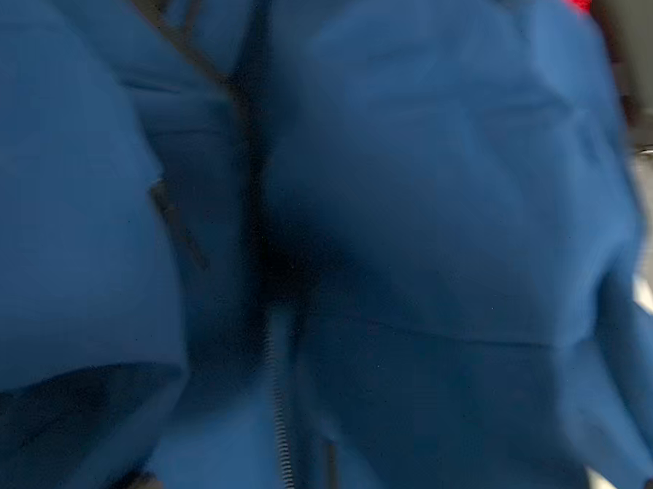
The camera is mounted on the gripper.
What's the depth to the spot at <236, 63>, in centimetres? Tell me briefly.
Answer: The spot at <236, 63> appears at a camera distance of 22.9 cm.
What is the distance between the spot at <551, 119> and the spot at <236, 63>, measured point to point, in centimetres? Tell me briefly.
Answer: Taking depth into account, the spot at <551, 119> and the spot at <236, 63> are 15.1 cm apart.
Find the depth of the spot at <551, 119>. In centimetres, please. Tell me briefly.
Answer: In camera coordinates, the spot at <551, 119> has a depth of 12.7 cm.
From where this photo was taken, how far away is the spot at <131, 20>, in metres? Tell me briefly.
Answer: The distance from the camera to the spot at <131, 20> is 0.207 m.
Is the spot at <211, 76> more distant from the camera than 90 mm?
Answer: yes
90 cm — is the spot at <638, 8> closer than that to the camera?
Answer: yes
